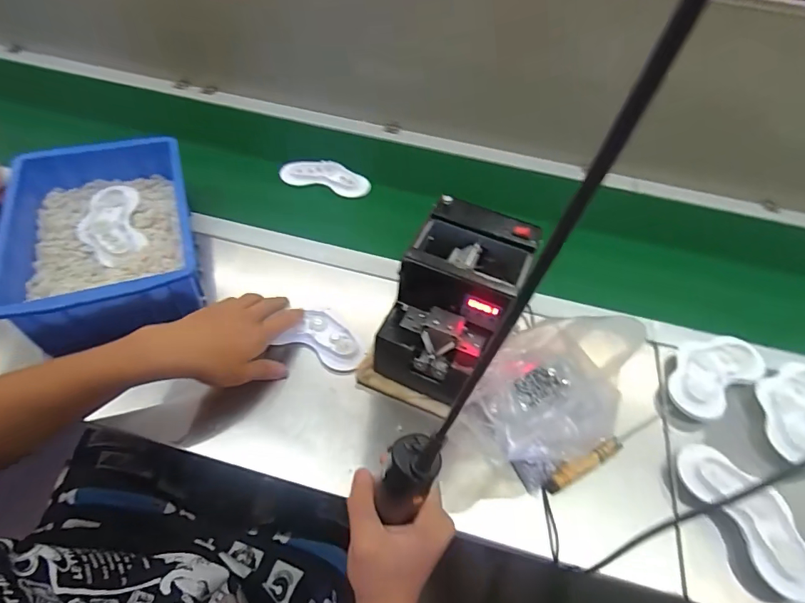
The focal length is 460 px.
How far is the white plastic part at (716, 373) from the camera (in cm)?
57.6
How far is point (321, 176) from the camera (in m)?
0.780
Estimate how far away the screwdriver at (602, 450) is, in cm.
49.7
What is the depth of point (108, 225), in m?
0.635
